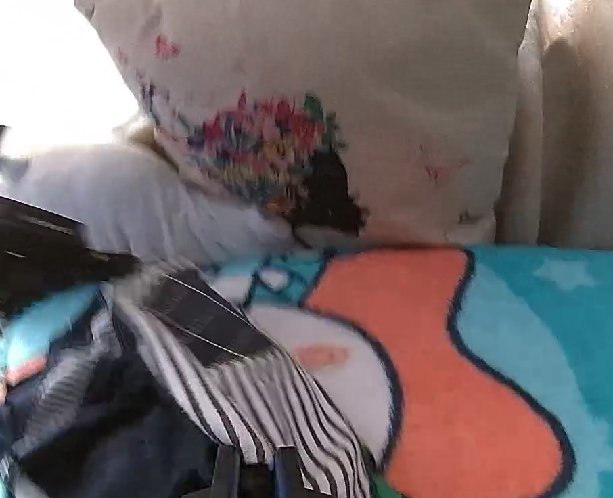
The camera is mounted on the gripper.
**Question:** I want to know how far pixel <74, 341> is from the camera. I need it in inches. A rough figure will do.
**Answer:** 14

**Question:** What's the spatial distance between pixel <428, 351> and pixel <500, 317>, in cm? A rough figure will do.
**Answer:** 7

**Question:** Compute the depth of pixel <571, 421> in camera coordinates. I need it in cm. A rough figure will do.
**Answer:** 19

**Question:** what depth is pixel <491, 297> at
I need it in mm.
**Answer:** 307

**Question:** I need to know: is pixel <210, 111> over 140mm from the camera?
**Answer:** Yes.

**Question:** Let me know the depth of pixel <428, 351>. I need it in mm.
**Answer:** 272

